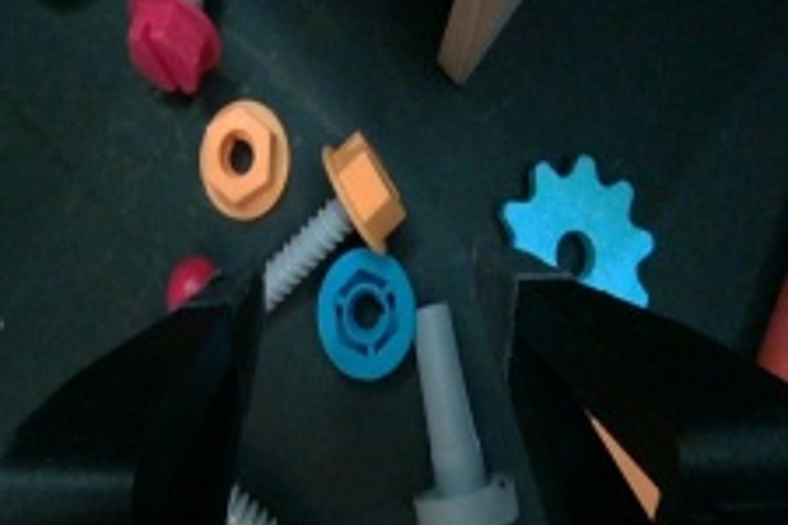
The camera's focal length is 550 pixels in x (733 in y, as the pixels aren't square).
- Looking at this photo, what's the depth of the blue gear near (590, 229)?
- 17.1 cm.
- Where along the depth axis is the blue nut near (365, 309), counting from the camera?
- 17.1 cm.
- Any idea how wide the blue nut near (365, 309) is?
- 2.9 cm.
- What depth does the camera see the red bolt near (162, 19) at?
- 15.3 cm.
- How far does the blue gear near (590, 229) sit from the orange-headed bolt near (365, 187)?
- 7.5 cm.
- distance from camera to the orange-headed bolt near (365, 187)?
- 14.9 cm.
